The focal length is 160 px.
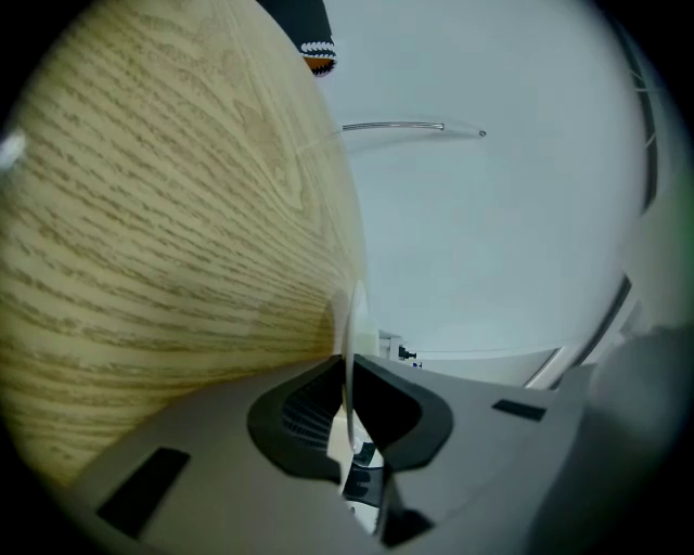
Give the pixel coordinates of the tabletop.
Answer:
(163,239)

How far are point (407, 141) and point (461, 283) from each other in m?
0.62

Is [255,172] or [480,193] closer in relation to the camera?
[255,172]

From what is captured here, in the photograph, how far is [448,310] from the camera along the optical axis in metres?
0.74

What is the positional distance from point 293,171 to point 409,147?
57.8 cm

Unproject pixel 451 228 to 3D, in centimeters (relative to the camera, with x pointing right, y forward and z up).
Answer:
(40.3, 55.7, 18.9)

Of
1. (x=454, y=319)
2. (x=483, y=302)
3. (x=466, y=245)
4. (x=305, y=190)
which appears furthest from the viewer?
(x=454, y=319)

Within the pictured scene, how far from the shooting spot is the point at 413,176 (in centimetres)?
50.2

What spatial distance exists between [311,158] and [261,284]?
4.41 inches

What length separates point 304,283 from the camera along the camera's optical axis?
11.0cm

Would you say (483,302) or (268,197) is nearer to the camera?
(268,197)

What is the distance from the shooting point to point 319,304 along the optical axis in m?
0.13

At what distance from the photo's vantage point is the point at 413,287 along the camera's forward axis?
0.73 meters

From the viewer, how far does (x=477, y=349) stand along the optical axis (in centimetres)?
82.4

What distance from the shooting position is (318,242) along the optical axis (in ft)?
0.43

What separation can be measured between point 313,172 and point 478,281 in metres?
0.81

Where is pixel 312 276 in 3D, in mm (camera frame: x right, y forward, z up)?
(-26, 123, 0)

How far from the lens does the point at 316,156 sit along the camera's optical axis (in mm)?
125
